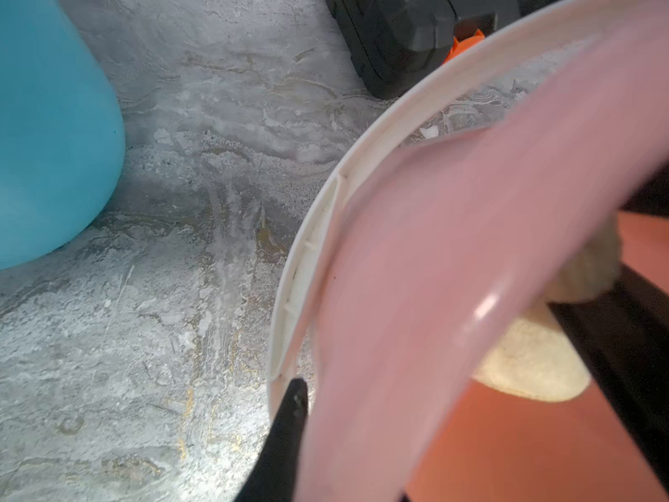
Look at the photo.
Q1. Need to know if the spot at pixel (17,149) is further from the camera than the spot at pixel (81,142).
A1. Nope

Q2. How far is the spot at pixel (285,126) from where the picture was taken (mm)?
A2. It's roughly 244 mm from the lens.

Q3. In this picture, how far from the camera is the spot at pixel (17,347) (mm)?
A3. I'd say 186 mm.

